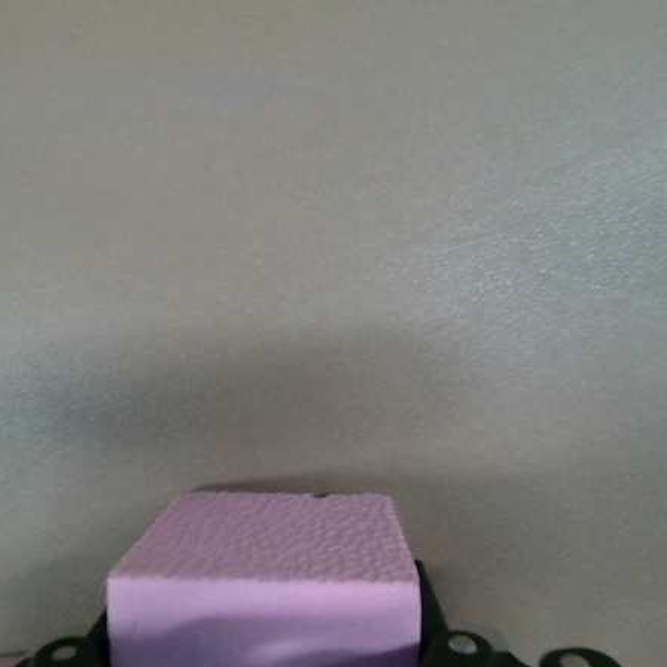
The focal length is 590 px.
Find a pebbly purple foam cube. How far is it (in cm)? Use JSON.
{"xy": [264, 612], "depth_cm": 11.4}
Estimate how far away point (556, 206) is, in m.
0.16
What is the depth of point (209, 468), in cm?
17.2
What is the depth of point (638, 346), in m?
0.16
